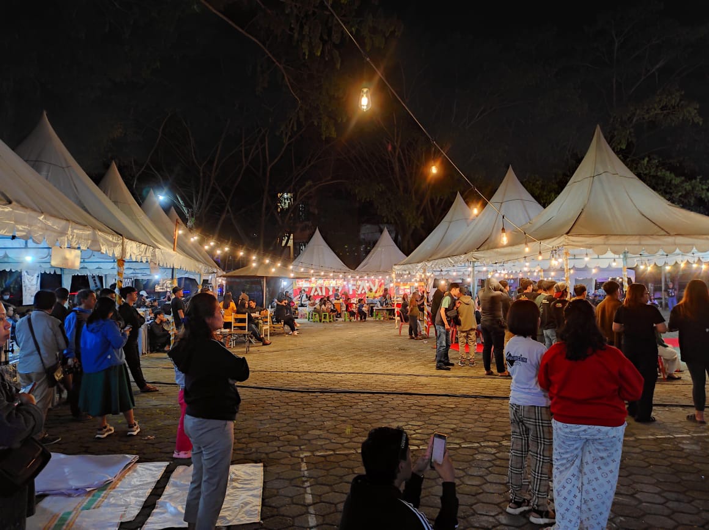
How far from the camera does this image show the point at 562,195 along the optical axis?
1184cm

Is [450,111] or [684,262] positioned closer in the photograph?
[684,262]

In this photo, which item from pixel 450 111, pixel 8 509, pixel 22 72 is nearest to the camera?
pixel 8 509

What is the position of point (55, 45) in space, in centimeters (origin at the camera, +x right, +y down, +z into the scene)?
(-582, -428, 914)

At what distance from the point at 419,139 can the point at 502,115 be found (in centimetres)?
435

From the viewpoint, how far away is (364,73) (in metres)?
12.1

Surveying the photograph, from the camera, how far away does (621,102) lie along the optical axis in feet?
73.4

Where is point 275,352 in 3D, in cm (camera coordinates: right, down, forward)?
(-209, 234, 1249)

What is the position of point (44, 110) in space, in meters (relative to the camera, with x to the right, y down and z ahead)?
(-6.00, -3.00, 9.09)

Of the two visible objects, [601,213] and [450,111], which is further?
[450,111]

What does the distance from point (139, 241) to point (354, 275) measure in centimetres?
1760

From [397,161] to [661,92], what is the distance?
12.5 metres

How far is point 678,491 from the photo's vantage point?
3770mm

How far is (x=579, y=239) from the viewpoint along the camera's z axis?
9.54m

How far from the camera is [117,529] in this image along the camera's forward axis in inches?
128

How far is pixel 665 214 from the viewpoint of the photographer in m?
10.4

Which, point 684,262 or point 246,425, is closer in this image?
point 246,425

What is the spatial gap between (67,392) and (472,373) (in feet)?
22.1

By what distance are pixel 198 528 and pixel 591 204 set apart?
33.9ft

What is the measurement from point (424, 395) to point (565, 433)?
4350 mm

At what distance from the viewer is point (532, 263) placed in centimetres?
1576

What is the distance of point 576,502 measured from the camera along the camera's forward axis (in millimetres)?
2852

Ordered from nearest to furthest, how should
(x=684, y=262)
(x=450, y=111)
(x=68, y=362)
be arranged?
1. (x=68, y=362)
2. (x=684, y=262)
3. (x=450, y=111)
